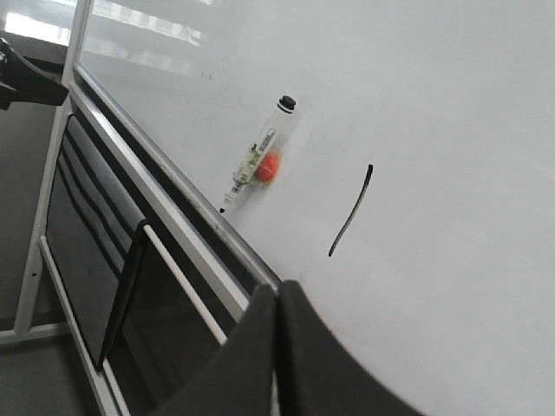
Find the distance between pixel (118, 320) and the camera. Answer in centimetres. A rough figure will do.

about 67 cm

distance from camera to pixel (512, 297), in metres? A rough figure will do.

about 0.24 m

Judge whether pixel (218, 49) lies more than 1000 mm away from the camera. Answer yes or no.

no

